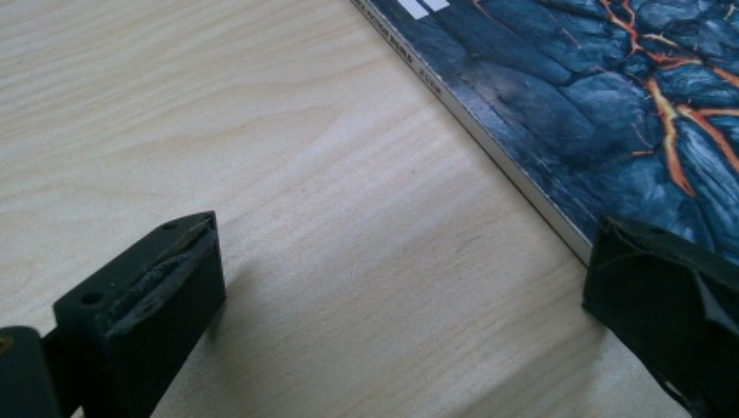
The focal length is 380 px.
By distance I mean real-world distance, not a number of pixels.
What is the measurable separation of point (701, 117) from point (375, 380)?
0.12 metres

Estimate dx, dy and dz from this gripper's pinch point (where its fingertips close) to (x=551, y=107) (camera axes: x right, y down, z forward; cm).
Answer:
(4.5, -3.8, 0.0)

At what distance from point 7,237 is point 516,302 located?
5.60 inches

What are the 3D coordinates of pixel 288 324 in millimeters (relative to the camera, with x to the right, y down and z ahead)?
(-20, 29, 95)

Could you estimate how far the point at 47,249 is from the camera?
0.347ft

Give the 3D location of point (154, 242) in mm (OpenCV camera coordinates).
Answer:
(-41, 6, 72)

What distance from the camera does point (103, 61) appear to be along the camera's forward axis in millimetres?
138

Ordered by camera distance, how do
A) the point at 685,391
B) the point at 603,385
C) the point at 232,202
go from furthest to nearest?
the point at 232,202 > the point at 603,385 > the point at 685,391

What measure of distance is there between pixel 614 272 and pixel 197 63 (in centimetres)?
14.2

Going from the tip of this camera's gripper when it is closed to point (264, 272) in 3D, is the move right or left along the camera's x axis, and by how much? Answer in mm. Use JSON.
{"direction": "left", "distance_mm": 38}

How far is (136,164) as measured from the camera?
117mm

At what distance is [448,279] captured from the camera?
0.322ft

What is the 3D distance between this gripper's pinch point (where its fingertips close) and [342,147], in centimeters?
3.2

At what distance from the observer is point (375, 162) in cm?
11.4

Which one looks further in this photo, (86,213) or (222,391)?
(86,213)

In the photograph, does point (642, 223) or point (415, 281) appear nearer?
point (642, 223)

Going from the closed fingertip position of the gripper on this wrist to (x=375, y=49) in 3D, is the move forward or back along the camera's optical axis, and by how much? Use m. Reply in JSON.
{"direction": "forward", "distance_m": 0.021}

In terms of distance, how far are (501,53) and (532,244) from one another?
6.5cm

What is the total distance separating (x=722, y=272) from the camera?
0.199 ft

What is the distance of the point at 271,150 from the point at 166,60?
5.9 cm

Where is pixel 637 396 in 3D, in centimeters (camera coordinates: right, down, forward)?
(6.0, 4.2, 8.5)

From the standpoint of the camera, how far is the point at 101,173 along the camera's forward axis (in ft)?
0.38

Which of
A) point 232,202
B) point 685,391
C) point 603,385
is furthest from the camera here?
point 232,202

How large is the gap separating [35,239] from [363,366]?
100 millimetres

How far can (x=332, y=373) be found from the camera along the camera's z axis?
0.09 m

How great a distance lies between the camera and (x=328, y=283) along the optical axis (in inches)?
3.89

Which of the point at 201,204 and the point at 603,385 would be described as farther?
the point at 201,204
